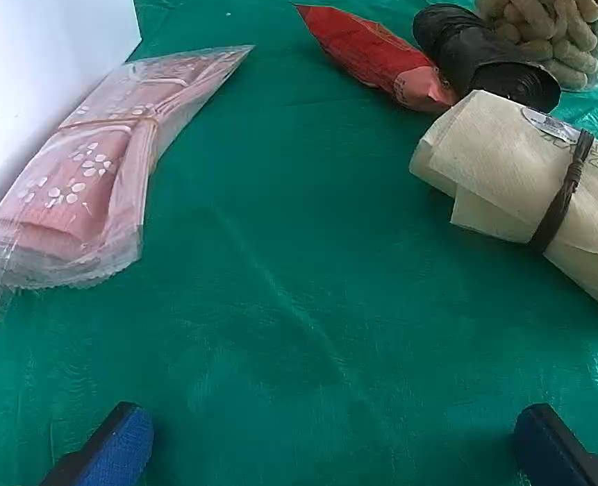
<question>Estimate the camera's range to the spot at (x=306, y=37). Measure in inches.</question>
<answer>Approximately 10.9 inches.</answer>
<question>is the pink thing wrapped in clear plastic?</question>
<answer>yes, it's in a clear plastic wrapper.</answer>
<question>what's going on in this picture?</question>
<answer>a gripper is over a green surface with a pink item in clear plastic, a red packet, a black roll, a cream rolled bundle and some tan knobbly things around the edges.</answer>
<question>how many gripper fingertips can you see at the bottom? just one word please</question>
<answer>two</answer>
